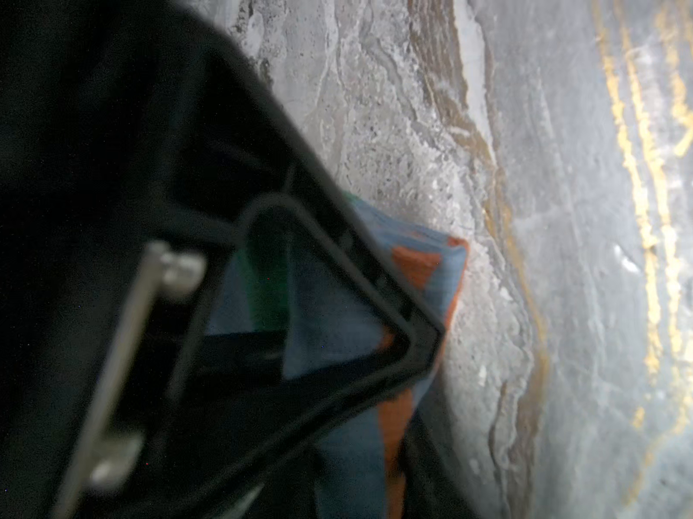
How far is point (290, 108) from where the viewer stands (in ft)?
0.381

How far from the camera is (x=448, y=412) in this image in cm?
9.1

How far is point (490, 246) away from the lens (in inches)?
3.24

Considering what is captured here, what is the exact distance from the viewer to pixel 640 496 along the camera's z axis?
0.069 meters

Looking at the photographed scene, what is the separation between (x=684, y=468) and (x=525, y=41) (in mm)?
105

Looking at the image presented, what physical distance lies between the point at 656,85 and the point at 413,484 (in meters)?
0.102

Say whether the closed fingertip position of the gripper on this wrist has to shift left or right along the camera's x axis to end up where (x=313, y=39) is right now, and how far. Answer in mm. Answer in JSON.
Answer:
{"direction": "left", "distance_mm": 17}

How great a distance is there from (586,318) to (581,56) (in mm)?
63

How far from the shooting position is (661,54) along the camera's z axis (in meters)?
0.061

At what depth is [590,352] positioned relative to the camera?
2.84 inches

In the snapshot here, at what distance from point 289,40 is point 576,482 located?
0.164 metres

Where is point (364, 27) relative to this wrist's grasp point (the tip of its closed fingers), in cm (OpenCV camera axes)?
(0.2, -12.2, 0.2)

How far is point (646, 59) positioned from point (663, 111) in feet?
0.041

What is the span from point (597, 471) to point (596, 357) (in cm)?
2.7

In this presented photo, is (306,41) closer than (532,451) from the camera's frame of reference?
No

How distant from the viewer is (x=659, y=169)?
6.3 cm

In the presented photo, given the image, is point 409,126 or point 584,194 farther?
point 409,126

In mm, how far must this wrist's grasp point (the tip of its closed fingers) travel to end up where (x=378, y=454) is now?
21

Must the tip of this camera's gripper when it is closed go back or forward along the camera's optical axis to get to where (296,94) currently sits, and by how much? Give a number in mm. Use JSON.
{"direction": "forward", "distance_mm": 18}

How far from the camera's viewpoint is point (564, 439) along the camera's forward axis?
76 millimetres

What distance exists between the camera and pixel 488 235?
0.082 m

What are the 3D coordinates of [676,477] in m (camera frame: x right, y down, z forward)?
(0.076, 0.047, 0.066)

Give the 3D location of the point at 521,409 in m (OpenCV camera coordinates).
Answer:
(0.049, 0.039, 0.081)

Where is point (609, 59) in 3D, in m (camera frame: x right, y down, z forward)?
(0.065, -0.046, 0.066)
